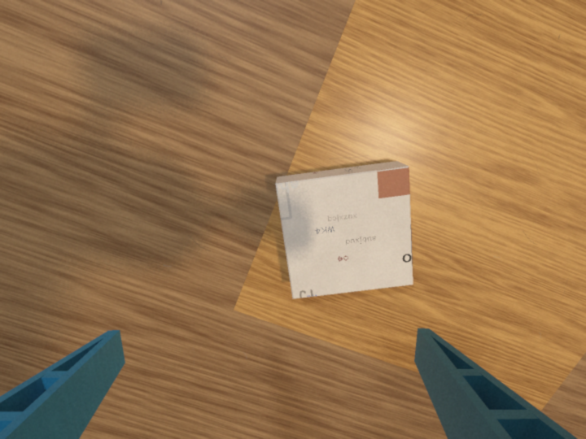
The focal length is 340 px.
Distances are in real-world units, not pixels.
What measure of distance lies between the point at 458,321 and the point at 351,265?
115mm

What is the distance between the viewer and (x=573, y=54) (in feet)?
0.711

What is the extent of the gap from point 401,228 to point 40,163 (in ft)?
0.820

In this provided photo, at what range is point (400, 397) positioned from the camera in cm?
29.5

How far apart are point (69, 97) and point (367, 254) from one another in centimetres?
22.2

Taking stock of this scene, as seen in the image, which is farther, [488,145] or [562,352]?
[562,352]

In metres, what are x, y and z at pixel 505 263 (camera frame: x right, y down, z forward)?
(0.161, 0.034, 0.259)

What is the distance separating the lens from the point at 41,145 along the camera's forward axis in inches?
9.15

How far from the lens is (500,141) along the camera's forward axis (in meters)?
0.232

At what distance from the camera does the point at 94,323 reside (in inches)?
10.74

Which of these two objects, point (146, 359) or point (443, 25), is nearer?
point (443, 25)

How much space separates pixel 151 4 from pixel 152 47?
2.4 cm

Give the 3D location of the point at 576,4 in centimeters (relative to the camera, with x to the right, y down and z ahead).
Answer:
(17.4, -13.2, 20.9)

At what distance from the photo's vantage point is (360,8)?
0.209 metres

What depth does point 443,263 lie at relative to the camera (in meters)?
0.258

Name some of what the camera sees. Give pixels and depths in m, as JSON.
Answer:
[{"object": "box", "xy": [347, 228], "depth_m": 0.222}]

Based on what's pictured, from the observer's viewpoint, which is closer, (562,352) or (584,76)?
(584,76)

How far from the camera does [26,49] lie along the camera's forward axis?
215mm
